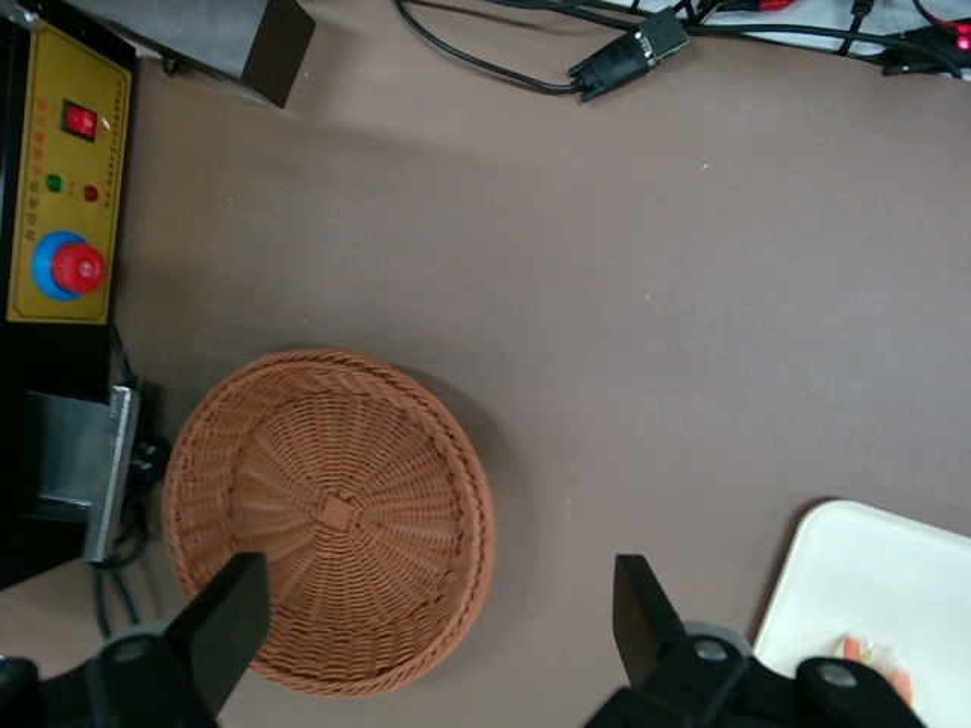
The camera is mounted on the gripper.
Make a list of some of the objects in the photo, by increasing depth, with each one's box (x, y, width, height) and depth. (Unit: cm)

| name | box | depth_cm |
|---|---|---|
| black cable connector | [569, 8, 120, 94] | 44.6 |
| white tray | [754, 500, 217, 228] | 45.9 |
| black yellow control box | [0, 0, 135, 587] | 46.5 |
| brown wicker basket | [164, 350, 332, 346] | 51.5 |

